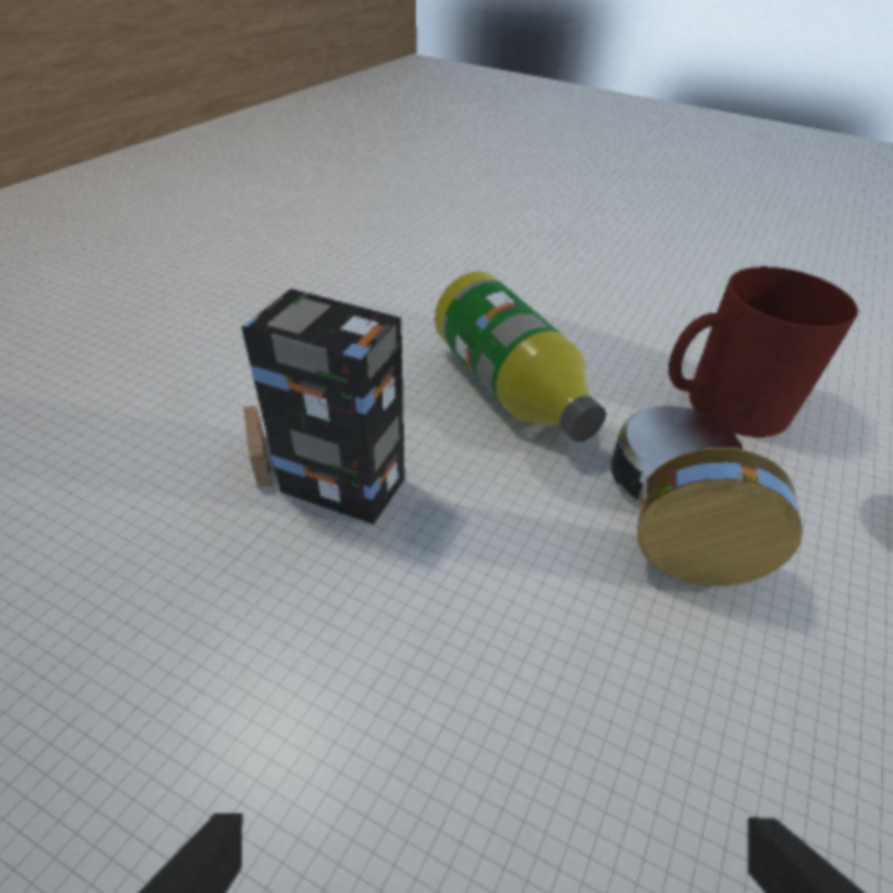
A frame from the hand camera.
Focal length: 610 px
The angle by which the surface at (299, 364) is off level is 90 degrees.
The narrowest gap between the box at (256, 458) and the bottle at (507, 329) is 15.9 centimeters.
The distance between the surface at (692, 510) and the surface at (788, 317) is 25.2 centimeters.
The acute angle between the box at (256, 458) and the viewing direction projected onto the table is 18 degrees.
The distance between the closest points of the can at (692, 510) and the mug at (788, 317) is 12.3 centimeters.
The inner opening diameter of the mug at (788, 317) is 8.4 centimeters.
